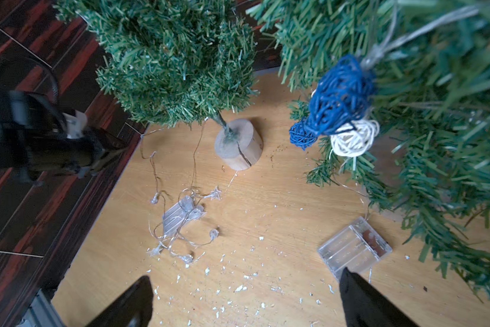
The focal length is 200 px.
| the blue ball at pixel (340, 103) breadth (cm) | 2 |
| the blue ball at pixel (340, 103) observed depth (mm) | 82 |
